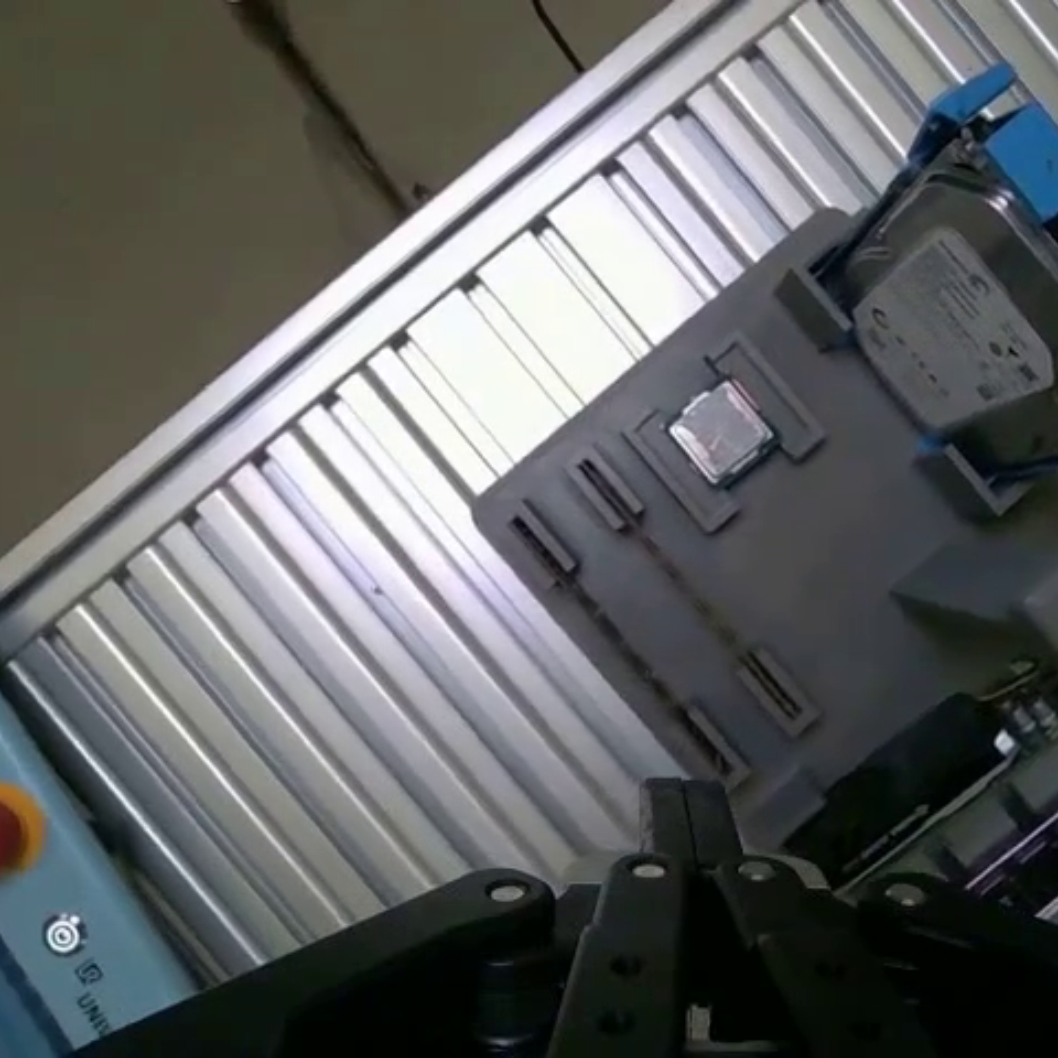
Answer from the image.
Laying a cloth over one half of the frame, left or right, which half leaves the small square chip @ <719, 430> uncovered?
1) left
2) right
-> 1
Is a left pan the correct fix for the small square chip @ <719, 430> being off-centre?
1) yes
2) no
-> 2
